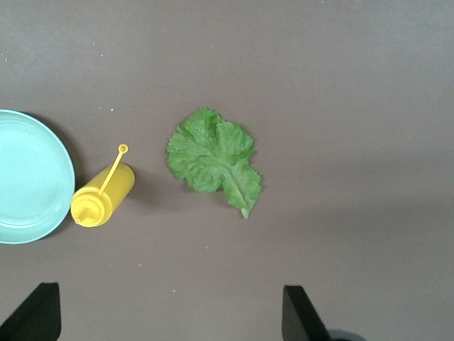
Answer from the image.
Measure how far the lettuce leaf at 209,148 and the mint green plate at 6,176 are from each other. Use mm. A rough figure will do. Reply in plain English.

Somewhere around 305 mm.

Give me the width of the lettuce leaf, please. Use mm. A rough figure will do. Reply in plain English.

I'd put it at 142 mm.

